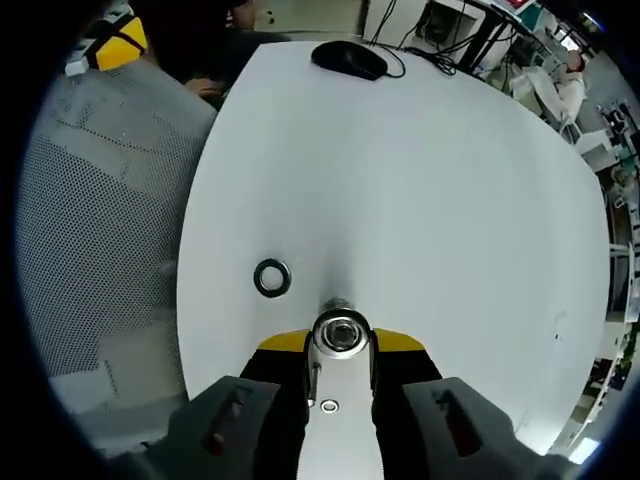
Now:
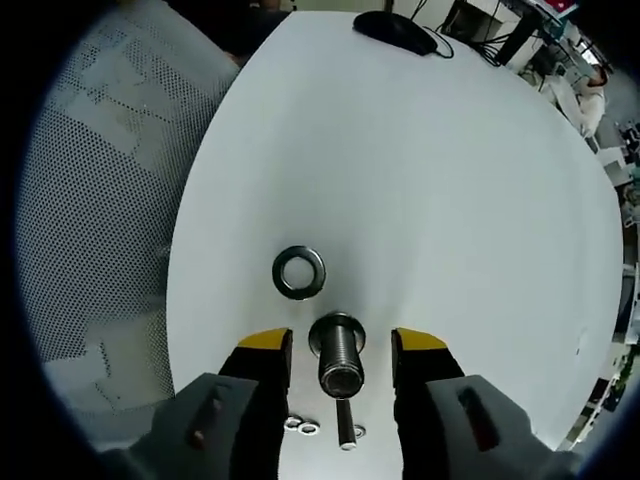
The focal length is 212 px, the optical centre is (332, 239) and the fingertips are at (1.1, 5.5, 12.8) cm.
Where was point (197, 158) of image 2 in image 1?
[193, 187]
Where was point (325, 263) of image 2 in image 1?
[291, 271]
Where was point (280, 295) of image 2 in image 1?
[261, 295]
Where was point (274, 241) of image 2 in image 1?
[259, 254]
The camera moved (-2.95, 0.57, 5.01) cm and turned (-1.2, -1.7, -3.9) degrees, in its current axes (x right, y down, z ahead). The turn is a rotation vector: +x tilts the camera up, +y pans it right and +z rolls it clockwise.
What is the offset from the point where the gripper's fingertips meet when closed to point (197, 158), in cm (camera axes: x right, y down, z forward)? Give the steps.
Same point in image 1: (193, 187)
Lens distortion: too large to triangulate
Depth ≈ 15.2 cm
Right of the camera ≈ -12.2 cm
Down from the camera ≈ -7.3 cm
From the fingertips = (right, down, depth) − fingertips = (-12.2, -7.3, 15.2) − (1.1, 5.5, 12.8) = (-13.3, -12.8, 2.4) cm
Between the fingers? no
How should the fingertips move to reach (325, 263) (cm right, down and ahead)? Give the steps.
Same point in image 1: (291, 271)
Lens distortion: small
Corrected for the turn = (291, 271) rotated by (1.2, 1.7, 3.9) degrees = (296, 264)
Shift in x = 296 − 325 = -29 px
Pixels from centre = 296 − 332 = -36 px
Depth = (focal length × move right − pixels from centre × move ahead) ÷ shift = (212 × (-2.95) − (-36) × 5.01) ÷ (-29) = (-625.4 − (-180.36)) ÷ (-29) = -445.04 ÷ (-29) = 15.3 cm
Right of the camera = (x − centre x) × depth ÷ focal length = (325 − 332) × 15.3 ÷ 212 = -0.5 cm
Down from the camera = (y − centre y) × depth ÷ focal length = (263 − 239) × 15.3 ÷ 212 = 1.7 cm
From the fingertips = (right, down, depth) − fingertips = (-0.5, 1.7, 15.3) − (1.1, 5.5, 12.8) = (-1.6, -3.8, 2.5) cm
Between the fingers? no
